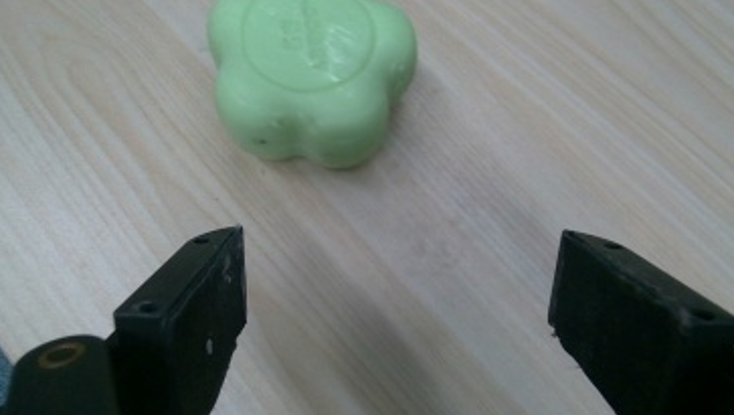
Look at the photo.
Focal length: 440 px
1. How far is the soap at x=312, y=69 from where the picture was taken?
~12.4 centimeters
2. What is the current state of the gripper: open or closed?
Open
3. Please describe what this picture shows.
A light green, lobed object resembling a bar of soap rests on a pale wood-grain surface, with two black gripper fingers visible in the foreground.
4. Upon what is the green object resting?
The green object is resting on a light wood-grain surface.
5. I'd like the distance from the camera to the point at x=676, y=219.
~16.1 centimeters
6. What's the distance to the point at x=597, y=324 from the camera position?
~8.1 centimeters
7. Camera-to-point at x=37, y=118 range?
~15.1 centimeters
